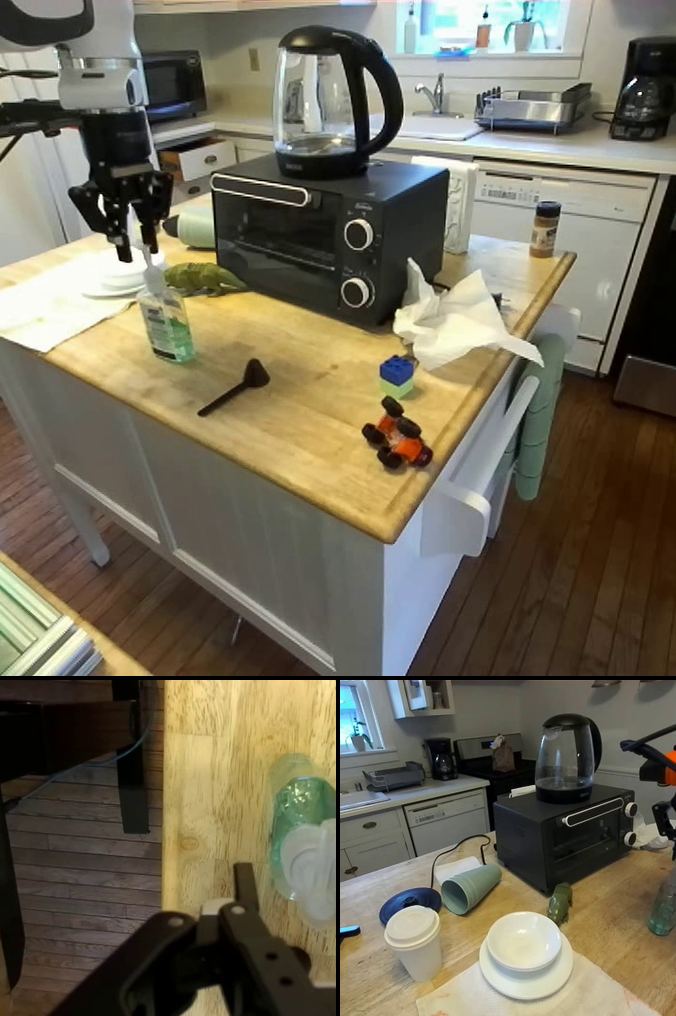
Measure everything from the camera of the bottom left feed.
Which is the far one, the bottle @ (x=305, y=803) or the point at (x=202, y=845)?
point at (x=202, y=845)
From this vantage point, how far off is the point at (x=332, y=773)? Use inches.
11.7
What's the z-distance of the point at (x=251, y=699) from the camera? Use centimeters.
29.1
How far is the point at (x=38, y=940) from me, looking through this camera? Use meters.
1.555
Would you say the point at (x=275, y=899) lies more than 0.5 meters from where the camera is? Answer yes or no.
no
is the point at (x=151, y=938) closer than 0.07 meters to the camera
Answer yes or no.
no
